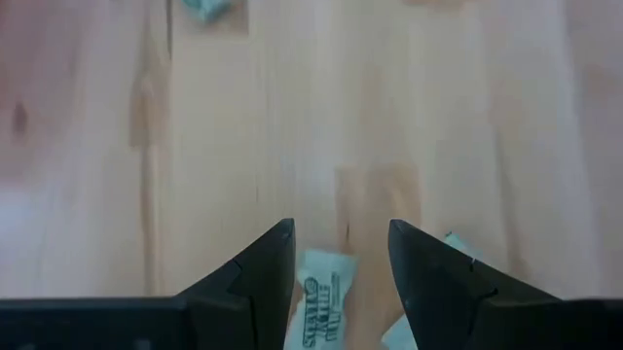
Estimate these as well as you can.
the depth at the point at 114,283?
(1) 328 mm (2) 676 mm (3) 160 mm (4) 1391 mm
(3) 160 mm

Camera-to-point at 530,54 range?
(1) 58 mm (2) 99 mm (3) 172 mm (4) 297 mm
(3) 172 mm

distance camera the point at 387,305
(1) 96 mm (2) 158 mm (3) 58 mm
(2) 158 mm

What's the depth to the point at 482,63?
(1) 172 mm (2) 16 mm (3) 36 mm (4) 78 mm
(1) 172 mm

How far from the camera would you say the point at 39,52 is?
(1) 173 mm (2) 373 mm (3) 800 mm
(1) 173 mm

